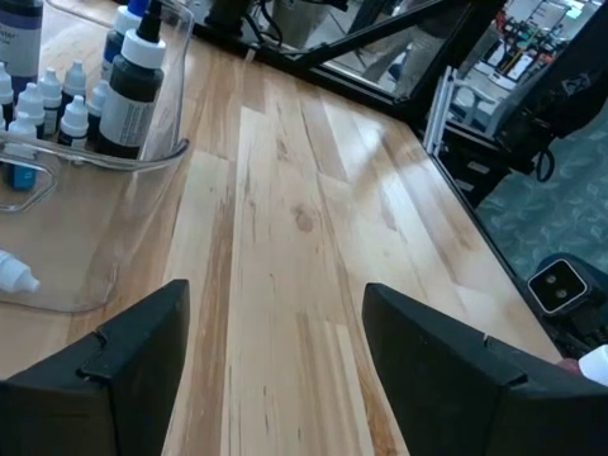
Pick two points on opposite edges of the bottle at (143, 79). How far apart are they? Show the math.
Actual span ~ 3.3 cm
Endpoints: (111, 72), (161, 84)
Span in the image = sqrt((161 - 111)**2 + (84 - 72)**2) = 51 px
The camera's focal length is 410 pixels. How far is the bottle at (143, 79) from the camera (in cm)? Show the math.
Distance from the camera = focal length * actual span / span in the image = 410 * 3.3 / 51 = 26.5 cm
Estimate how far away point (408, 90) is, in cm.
76.7
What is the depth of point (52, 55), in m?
0.42
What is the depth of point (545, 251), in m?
2.79
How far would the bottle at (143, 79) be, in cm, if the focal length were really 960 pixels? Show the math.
Distance from the camera = focal length * actual span / span in the image = 960 * 3.3 / 51 = 62.1 cm
